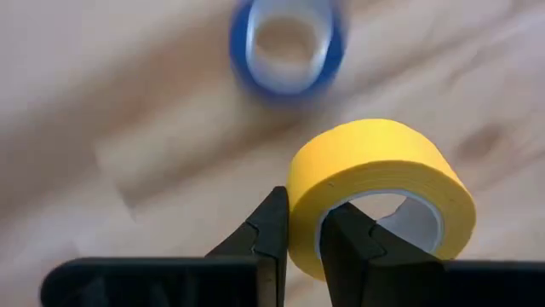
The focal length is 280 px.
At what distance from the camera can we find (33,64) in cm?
15.0

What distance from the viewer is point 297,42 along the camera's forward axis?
0.16m

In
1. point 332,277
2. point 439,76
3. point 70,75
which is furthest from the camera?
point 439,76

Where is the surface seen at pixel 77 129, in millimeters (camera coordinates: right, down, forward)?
(-114, -15, 157)

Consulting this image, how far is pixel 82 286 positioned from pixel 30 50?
17.4cm

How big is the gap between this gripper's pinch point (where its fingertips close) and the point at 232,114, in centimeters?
7.8

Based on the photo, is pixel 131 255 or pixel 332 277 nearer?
pixel 332 277

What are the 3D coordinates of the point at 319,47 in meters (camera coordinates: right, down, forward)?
(0.025, -0.058, 0.149)

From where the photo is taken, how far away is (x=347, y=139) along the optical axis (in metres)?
0.09

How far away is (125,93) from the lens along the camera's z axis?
0.515 ft

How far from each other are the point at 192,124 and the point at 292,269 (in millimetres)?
114

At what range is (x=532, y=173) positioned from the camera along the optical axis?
7.46 inches

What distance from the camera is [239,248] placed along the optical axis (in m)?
0.06

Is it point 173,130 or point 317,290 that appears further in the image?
point 317,290

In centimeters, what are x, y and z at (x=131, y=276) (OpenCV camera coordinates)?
(-1.8, 1.5, 3.5)

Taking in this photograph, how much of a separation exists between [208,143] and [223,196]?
34mm

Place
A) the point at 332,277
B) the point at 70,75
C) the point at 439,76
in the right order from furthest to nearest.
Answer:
the point at 439,76, the point at 70,75, the point at 332,277

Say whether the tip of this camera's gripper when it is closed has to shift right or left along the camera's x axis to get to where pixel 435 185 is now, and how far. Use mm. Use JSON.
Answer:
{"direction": "right", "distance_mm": 36}

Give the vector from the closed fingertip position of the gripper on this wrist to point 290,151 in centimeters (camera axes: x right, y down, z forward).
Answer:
(0.0, -2.2, 6.2)

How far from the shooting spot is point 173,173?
0.17 metres

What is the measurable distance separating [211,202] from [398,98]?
0.13 m

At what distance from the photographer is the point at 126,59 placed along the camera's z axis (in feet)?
0.51

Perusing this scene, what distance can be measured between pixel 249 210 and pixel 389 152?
114 millimetres

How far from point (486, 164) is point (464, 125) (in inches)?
1.27

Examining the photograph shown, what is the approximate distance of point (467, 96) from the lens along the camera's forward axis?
17.7 centimetres

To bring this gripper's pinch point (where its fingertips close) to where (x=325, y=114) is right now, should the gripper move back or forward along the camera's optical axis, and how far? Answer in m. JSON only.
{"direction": "forward", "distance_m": 0.060}

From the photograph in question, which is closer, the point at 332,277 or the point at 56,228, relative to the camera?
the point at 332,277
